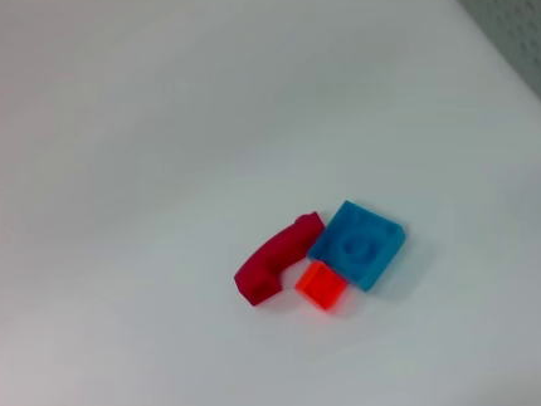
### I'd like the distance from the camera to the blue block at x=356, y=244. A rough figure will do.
33 cm

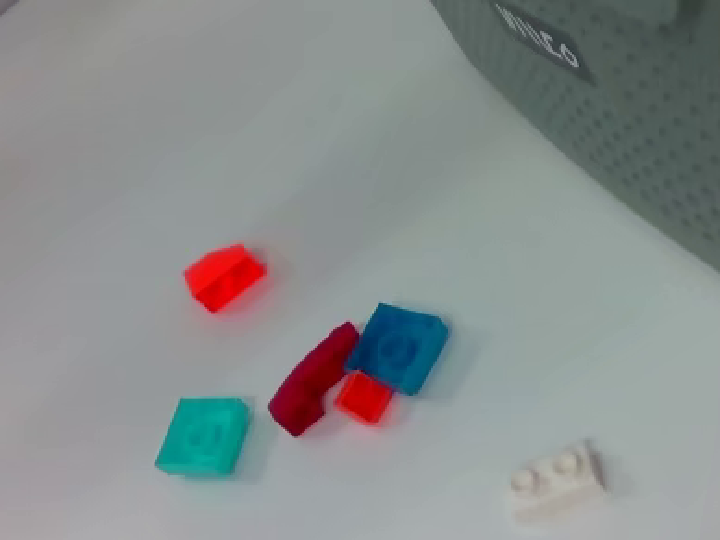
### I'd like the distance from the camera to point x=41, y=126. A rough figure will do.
71 cm

